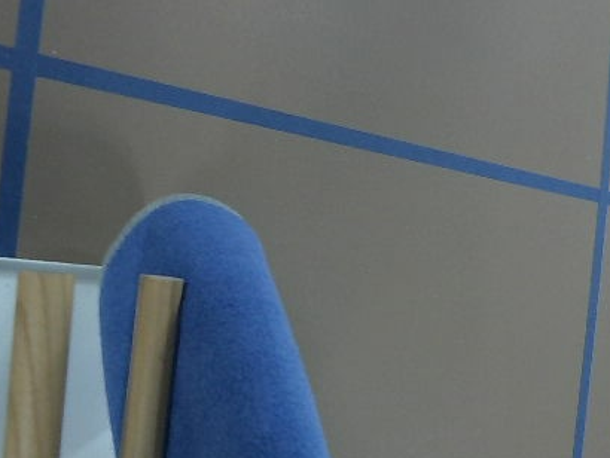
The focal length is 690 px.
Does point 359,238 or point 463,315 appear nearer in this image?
point 359,238

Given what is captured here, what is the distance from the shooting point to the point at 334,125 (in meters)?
0.391

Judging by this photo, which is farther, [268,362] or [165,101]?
[165,101]

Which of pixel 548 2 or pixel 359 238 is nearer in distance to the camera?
pixel 359 238

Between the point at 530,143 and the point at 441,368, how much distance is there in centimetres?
16.4

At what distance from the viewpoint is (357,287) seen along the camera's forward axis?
15.76 inches

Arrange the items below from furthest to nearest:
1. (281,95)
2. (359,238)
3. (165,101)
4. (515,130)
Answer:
(515,130) > (359,238) > (281,95) > (165,101)

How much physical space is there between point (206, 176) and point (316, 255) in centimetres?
7.8

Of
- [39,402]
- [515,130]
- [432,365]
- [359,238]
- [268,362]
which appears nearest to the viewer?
[39,402]

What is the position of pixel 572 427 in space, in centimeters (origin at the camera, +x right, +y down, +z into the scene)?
(19.2, 14.3, 50.0)

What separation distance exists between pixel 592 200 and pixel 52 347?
1.464 feet

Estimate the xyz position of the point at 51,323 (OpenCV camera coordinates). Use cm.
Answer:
(-5.8, 2.2, 15.5)

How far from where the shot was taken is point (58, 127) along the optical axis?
31.2cm

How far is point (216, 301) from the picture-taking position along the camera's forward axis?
186mm

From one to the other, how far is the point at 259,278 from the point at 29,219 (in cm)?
15.5

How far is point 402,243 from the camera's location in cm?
41.8

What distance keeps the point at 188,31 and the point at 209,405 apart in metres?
0.230

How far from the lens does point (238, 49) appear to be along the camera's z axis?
0.361 m

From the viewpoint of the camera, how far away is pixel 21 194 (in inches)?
11.97

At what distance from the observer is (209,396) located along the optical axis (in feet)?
0.554

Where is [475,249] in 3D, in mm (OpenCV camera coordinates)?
(109, 13, 449)

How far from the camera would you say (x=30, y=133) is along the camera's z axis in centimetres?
30.6

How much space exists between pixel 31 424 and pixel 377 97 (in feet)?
0.993
